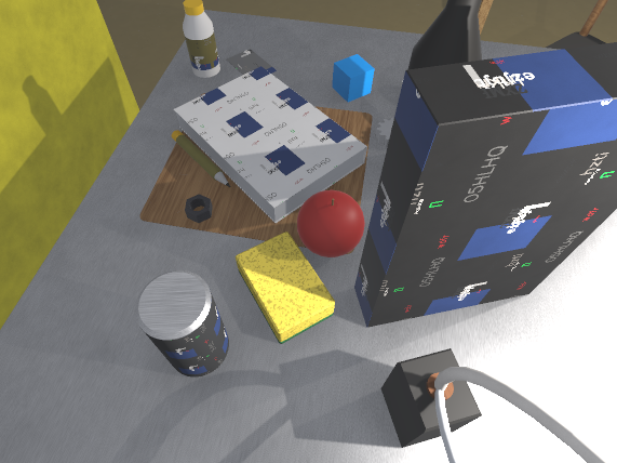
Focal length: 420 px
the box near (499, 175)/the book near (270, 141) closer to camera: box
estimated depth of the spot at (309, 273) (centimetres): 48
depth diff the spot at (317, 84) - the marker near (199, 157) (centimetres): 12
